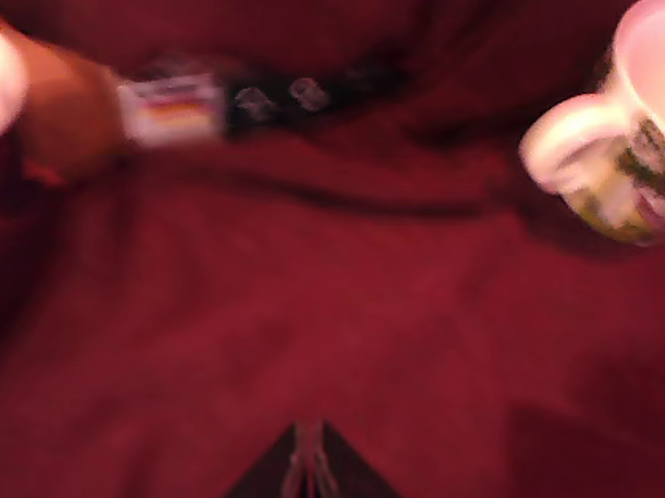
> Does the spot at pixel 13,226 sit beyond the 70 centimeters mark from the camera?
Nope
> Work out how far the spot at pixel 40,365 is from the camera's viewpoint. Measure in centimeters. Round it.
Maybe 27 centimeters.
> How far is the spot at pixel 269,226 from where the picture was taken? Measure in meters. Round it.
Approximately 0.33 meters.
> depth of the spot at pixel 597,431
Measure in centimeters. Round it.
It's about 30 centimeters away.
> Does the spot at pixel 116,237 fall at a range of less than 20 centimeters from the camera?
Nope
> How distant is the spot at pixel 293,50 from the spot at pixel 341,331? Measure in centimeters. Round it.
Just about 11 centimeters.
